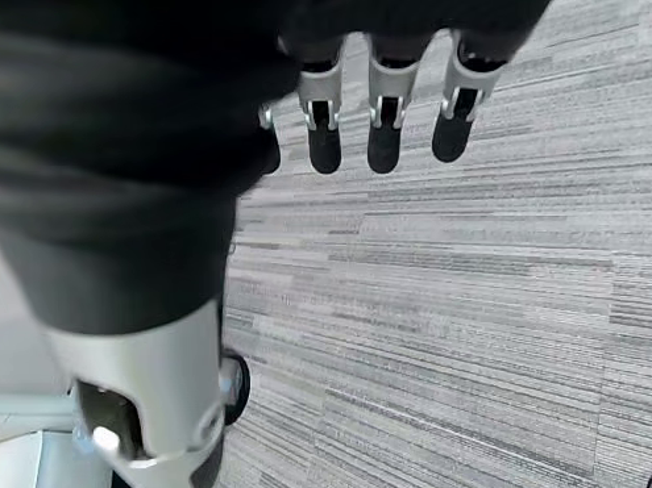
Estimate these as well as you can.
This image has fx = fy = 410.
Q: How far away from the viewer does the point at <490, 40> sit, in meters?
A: 0.095 m
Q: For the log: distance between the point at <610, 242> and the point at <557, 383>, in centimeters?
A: 19.3 cm
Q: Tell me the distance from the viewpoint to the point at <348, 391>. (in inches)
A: 28.8 in
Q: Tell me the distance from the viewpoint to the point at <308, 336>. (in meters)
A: 0.818 m
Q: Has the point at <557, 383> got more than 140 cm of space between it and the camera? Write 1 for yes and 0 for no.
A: 0
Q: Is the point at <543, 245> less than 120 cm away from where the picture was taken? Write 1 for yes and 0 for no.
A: 1
